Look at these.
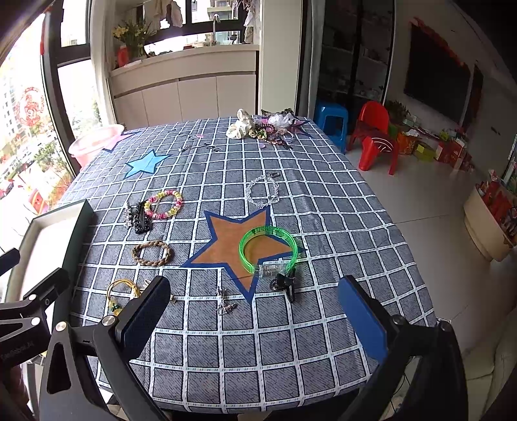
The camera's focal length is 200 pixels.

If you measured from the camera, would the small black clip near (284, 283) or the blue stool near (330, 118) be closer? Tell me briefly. the small black clip
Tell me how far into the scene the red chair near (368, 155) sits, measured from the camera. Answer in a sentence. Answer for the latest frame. That's 1.32 m.
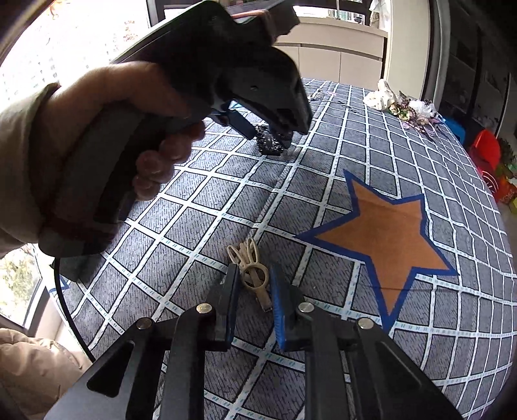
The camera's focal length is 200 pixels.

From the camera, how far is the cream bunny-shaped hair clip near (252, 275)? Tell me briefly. Close to 0.12 m.
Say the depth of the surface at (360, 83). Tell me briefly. Approximately 0.96 m.
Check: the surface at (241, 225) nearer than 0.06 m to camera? No.
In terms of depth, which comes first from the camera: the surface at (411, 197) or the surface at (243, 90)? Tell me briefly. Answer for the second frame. Looks like the surface at (243, 90).
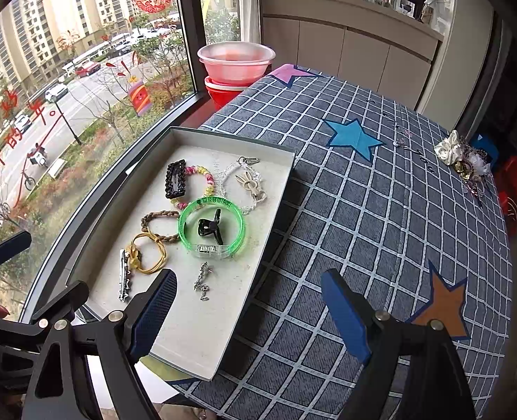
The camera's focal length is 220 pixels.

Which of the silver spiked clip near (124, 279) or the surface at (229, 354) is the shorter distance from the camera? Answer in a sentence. That's the surface at (229, 354).
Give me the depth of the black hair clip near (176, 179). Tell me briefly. Looks like 0.27 m.
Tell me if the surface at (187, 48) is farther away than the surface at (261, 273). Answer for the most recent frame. Yes.
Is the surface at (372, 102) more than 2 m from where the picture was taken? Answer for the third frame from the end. No.
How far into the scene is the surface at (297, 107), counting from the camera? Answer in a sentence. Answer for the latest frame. The camera is 0.40 m from the surface at (297, 107).
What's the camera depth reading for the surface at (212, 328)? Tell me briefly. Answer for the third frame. 0.19 m.
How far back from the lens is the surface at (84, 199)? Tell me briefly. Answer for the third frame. Looks like 0.73 m.
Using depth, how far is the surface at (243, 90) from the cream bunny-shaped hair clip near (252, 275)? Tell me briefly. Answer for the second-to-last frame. Close to 0.11 m.
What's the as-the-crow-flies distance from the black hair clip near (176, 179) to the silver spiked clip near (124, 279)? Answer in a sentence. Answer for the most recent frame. That's roughly 0.15 m.
